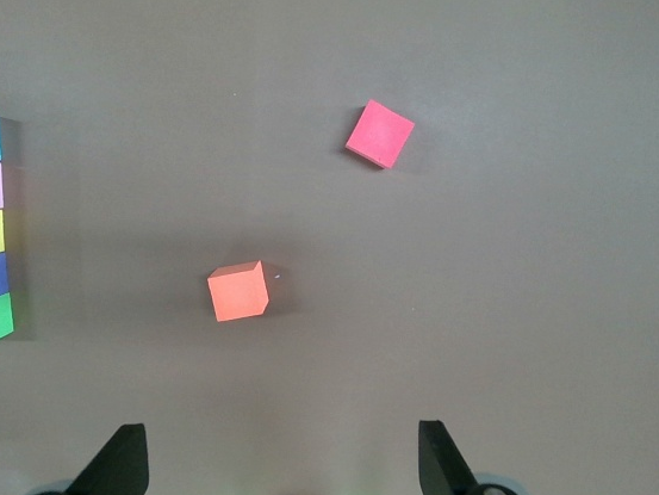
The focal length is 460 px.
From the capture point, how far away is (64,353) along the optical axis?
0.66 metres

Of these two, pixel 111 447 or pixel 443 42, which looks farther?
pixel 443 42

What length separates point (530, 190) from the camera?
0.62m

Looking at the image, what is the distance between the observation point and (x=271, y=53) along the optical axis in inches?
23.39

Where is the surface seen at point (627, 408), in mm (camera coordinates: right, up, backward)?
(434, -235, -674)

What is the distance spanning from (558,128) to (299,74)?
0.34m

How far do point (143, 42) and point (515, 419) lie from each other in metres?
0.73

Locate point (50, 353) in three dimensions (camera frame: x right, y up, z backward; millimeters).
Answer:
(-415, -158, -662)

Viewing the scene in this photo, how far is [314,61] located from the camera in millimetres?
596

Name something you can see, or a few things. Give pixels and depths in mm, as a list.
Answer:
- orange cube (240, 291): 585 mm
- loose red cube (381, 134): 556 mm

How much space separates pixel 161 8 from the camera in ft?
1.92

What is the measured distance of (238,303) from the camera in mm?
587

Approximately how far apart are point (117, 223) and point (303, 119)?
293 millimetres

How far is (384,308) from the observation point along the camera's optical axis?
0.65m

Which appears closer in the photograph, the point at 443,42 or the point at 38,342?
the point at 443,42

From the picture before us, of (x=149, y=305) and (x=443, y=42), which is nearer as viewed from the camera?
(x=443, y=42)

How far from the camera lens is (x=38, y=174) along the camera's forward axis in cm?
61.9

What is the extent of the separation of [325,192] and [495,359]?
33.9 centimetres
